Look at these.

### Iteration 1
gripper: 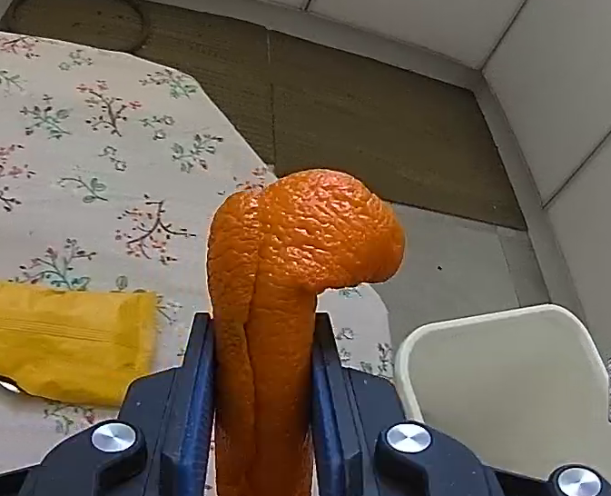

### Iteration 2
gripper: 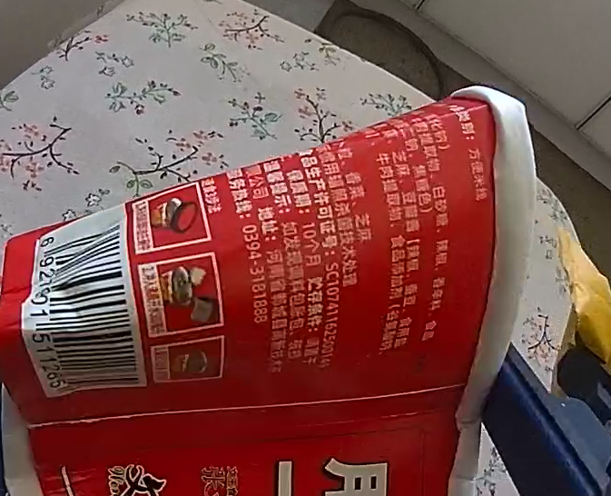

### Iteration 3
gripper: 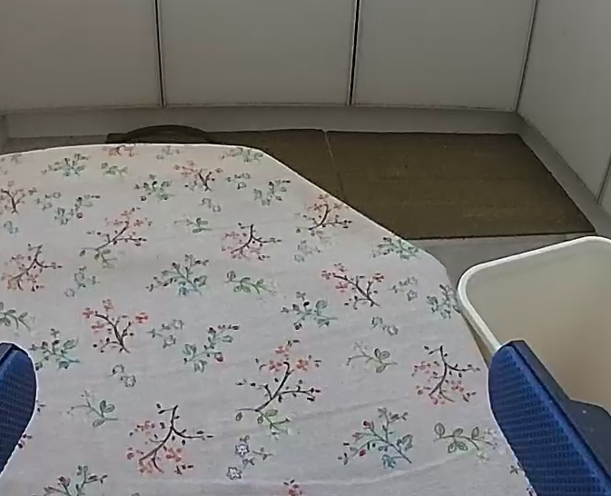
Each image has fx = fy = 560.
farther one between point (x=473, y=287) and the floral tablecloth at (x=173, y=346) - point (x=473, y=287)
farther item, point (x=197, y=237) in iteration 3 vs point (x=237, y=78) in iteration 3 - point (x=237, y=78) in iteration 3
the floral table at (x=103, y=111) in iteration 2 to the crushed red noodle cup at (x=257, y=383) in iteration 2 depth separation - 26.6 centimeters
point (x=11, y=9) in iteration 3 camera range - 97.2 centimeters
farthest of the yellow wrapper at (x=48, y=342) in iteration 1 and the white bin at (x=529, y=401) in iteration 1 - the white bin
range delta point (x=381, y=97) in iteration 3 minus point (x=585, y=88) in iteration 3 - 25.0 centimeters
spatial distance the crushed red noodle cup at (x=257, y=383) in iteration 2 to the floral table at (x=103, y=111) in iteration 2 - 31.7 centimeters
